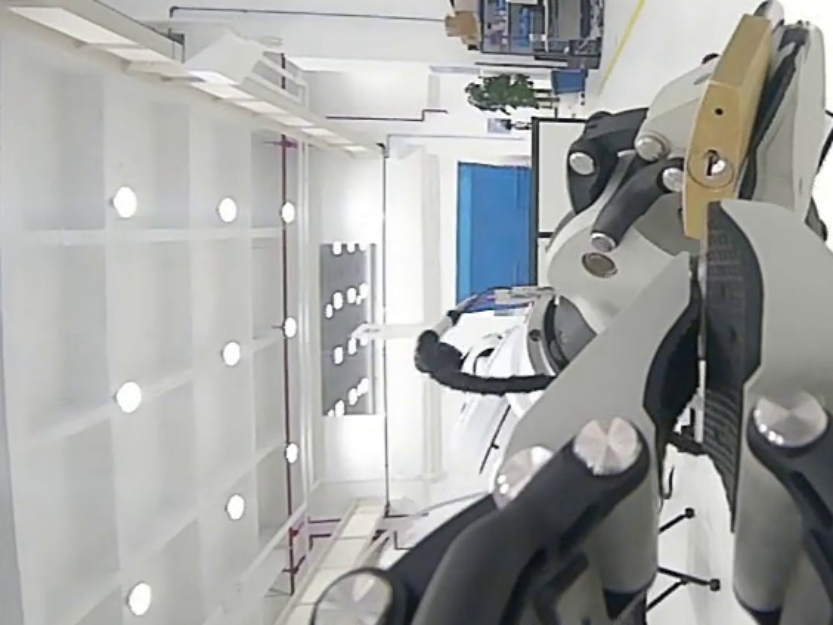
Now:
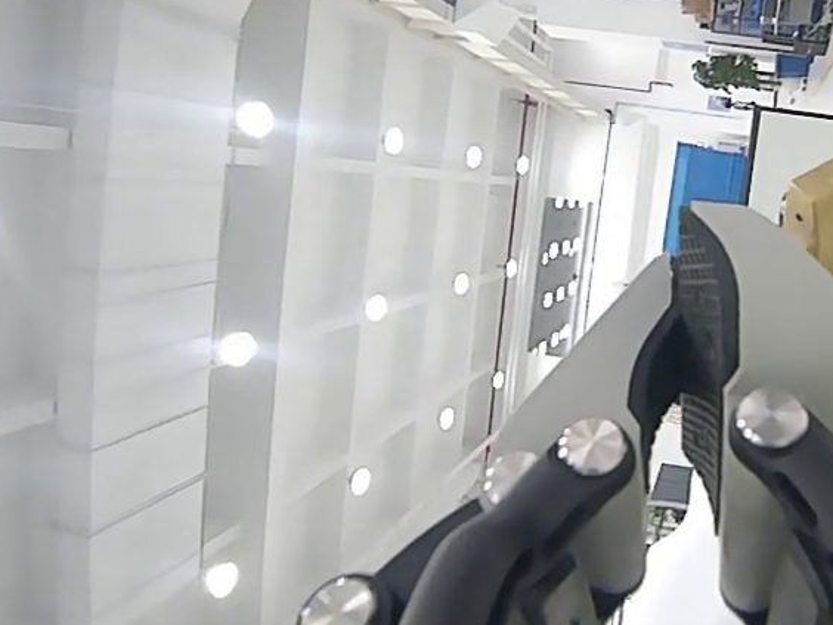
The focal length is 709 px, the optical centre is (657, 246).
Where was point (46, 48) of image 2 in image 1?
out of view
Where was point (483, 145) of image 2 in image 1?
[237, 196]
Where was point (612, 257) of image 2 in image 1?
[404, 299]
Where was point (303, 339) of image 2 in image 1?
[41, 447]
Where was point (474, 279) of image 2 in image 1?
[247, 346]
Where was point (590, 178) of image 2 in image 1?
[368, 217]
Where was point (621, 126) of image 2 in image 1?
[396, 159]
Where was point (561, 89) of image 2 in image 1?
[323, 125]
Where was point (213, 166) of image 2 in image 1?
out of view
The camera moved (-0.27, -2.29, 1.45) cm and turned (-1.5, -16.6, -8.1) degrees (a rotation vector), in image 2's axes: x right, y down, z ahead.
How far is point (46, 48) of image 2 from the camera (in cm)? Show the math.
Match in image 1: out of view, so can't triangulate
Depth by eye ≈ 271.0 cm
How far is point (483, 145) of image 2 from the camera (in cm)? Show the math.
Match in image 1: (237, 196)
Lens distortion: too large to triangulate
Depth by eye ≈ 587.6 cm
